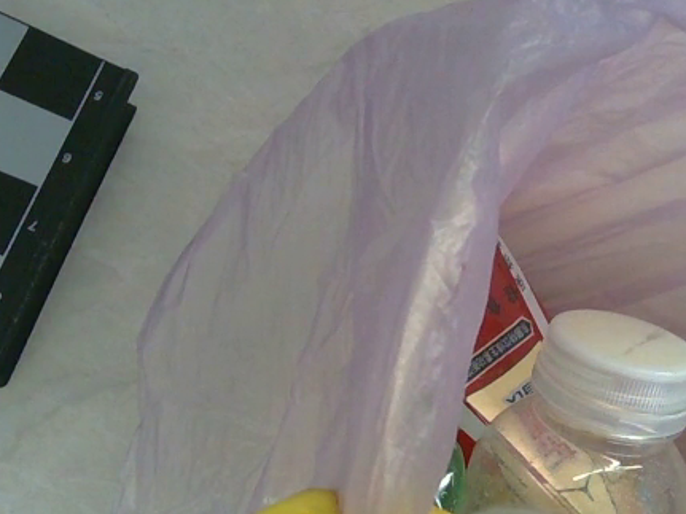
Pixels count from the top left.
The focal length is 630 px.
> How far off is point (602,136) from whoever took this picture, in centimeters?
21.0
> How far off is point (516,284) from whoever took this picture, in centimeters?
23.0
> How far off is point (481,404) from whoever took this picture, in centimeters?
21.6
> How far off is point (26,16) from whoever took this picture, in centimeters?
37.9
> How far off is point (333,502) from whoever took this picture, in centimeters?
8.1
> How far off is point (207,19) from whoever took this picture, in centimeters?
41.8
